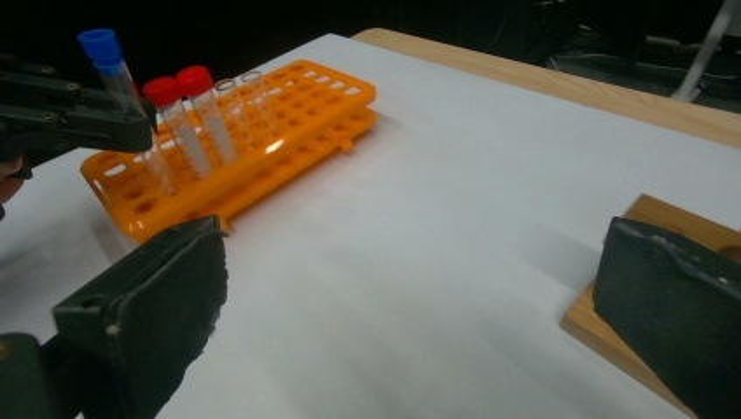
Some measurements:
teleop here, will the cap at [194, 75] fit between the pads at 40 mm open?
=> Yes
